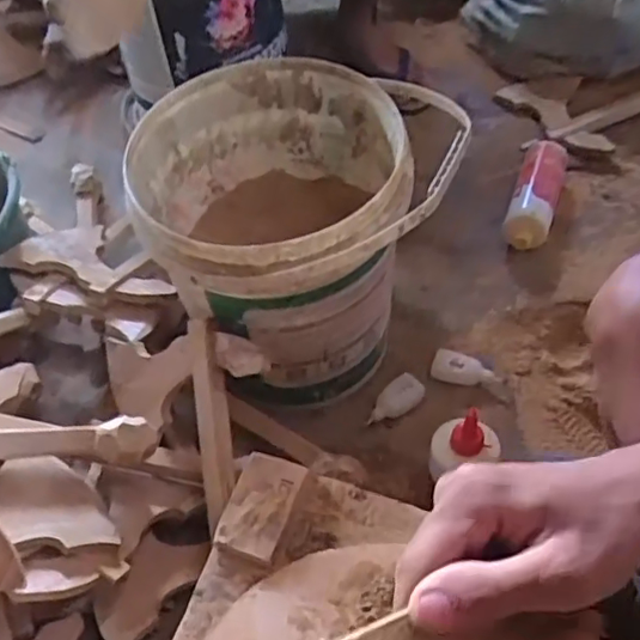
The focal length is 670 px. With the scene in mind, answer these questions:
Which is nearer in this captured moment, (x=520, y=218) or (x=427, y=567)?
(x=427, y=567)

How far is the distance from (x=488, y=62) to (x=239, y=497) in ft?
3.148

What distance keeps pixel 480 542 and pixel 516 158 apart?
963 mm

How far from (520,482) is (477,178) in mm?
876

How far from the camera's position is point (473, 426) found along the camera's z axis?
0.610 metres

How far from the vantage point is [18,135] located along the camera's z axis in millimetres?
1274

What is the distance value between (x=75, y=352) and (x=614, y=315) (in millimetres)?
726

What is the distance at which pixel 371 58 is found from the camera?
1.307 meters

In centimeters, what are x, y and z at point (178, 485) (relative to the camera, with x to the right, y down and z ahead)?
(-16.0, 18.7, 74.1)

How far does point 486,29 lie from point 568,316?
1.936 feet

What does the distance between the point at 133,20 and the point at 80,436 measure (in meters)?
0.626

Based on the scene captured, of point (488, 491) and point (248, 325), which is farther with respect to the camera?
point (248, 325)

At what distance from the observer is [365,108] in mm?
761

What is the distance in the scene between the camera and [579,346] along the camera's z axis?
36.46 inches

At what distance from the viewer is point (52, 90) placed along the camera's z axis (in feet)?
4.444

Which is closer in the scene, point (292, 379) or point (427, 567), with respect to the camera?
point (427, 567)

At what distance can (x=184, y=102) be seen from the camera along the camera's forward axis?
30.23 inches

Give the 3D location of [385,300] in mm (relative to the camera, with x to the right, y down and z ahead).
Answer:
(73, -21, 754)

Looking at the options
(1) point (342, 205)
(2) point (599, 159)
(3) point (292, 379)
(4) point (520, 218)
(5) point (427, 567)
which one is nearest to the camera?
(5) point (427, 567)

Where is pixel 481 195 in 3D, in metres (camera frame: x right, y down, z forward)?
(0.256, -0.196, 1.086)

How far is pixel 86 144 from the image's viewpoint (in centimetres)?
122.4

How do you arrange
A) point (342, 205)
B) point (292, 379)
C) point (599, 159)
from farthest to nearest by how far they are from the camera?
point (599, 159) → point (342, 205) → point (292, 379)

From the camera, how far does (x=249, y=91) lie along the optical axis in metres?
0.792
